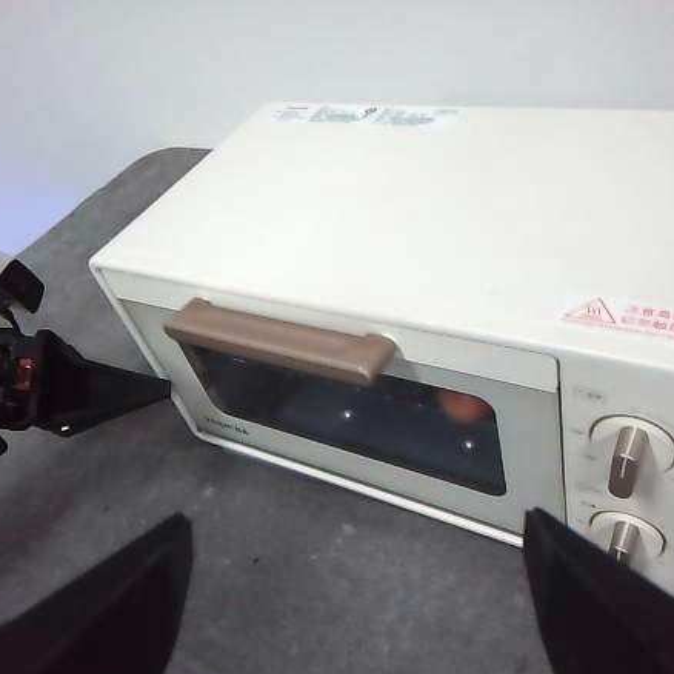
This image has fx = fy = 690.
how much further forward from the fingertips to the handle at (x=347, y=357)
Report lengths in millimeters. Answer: Roughly 209 mm
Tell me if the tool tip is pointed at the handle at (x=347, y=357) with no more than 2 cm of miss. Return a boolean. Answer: False
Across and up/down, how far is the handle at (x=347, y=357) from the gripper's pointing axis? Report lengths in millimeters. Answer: Left 5 mm, down 44 mm
